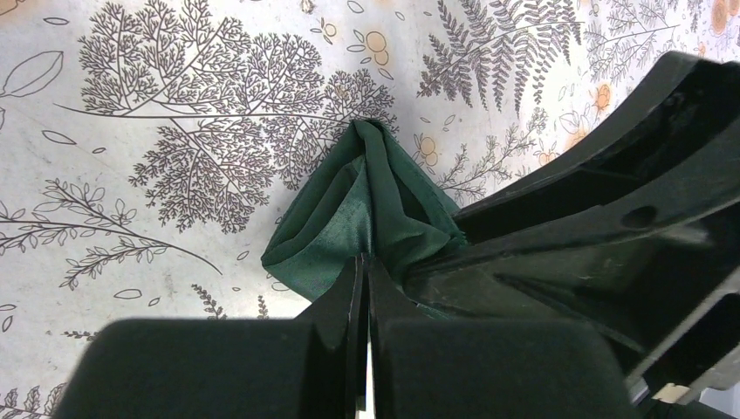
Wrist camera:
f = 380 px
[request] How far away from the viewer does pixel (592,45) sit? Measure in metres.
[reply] ~0.278 m.
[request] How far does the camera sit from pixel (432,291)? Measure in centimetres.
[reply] ~13.7 cm.
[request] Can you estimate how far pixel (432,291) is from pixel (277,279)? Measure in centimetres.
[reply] ~6.5 cm.
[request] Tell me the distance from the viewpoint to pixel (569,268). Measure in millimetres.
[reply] ~119 mm.
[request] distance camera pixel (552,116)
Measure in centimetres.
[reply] ~26.2 cm.
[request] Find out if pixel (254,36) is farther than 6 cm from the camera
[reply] Yes.
